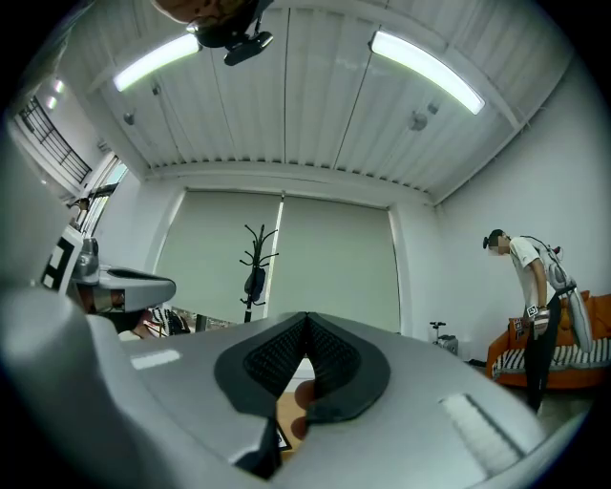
Which of the spot at (411, 233) and the spot at (421, 321) is at the front, depth-wise? Answer: Going with the spot at (421, 321).
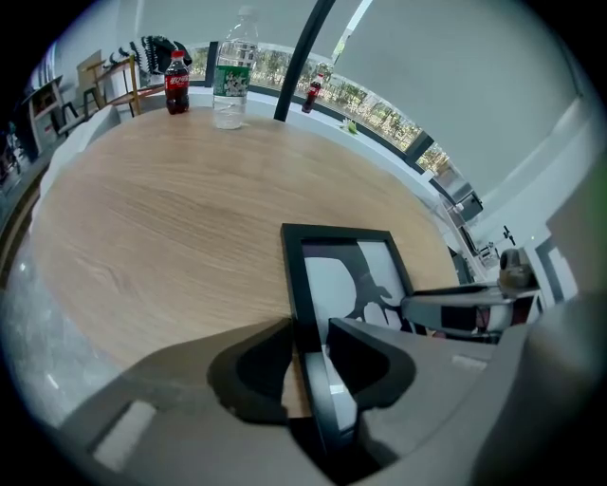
Which of the spot at (395, 266) and the spot at (386, 157) is at the front, depth-wise? Answer: Going with the spot at (395, 266).
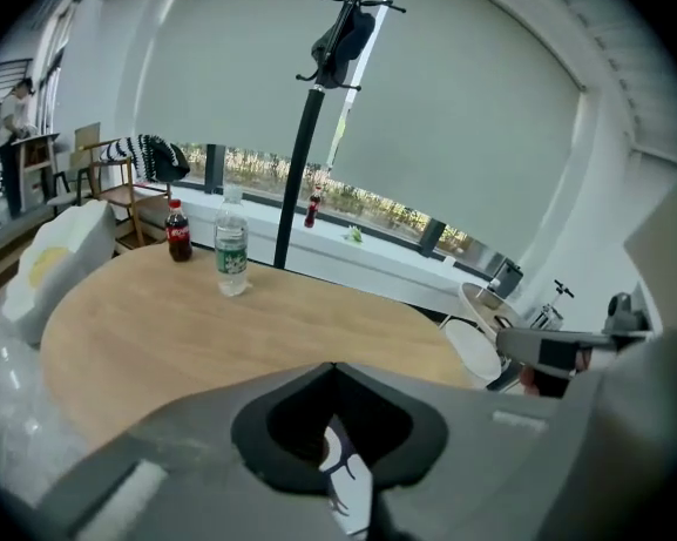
Which of the spot at (473, 360) and the coat stand near (312, 109) is at the front, depth-wise? Answer: Going with the coat stand near (312, 109).
